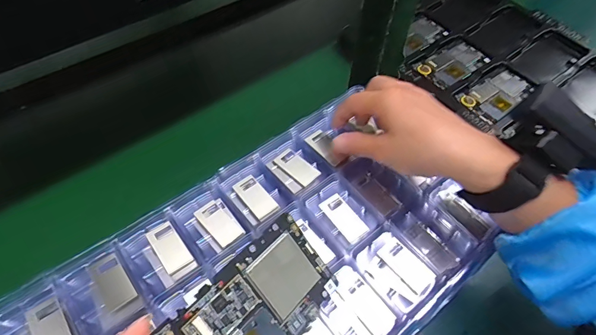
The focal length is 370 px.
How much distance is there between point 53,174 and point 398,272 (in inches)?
24.08

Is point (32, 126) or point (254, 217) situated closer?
point (254, 217)

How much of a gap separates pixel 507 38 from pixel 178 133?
578 millimetres

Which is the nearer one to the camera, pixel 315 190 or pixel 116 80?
pixel 315 190

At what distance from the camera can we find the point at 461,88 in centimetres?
54.6

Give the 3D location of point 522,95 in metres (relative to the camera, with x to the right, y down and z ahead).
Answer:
(0.330, -0.105, 0.549)

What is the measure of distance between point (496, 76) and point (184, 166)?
1.745 ft

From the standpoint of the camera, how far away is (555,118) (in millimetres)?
251

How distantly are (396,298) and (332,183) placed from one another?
0.367 feet

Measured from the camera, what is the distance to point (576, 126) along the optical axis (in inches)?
9.99

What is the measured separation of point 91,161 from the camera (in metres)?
0.658

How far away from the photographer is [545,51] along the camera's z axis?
0.636 meters

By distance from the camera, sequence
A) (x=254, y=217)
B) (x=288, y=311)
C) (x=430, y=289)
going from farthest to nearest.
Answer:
(x=254, y=217), (x=430, y=289), (x=288, y=311)

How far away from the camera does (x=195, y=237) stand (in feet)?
1.070

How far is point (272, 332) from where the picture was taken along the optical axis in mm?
231

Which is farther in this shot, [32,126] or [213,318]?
[32,126]

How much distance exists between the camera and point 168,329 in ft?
0.676

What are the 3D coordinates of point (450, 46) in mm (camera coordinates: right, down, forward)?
(246, -195, 601)

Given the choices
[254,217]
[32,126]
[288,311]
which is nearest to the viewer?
[288,311]

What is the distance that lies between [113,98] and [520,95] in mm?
659

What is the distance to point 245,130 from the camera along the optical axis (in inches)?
25.25

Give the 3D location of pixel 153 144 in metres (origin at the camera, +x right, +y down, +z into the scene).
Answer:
(-0.259, -0.042, 0.670)

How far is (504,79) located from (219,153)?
1.553 ft
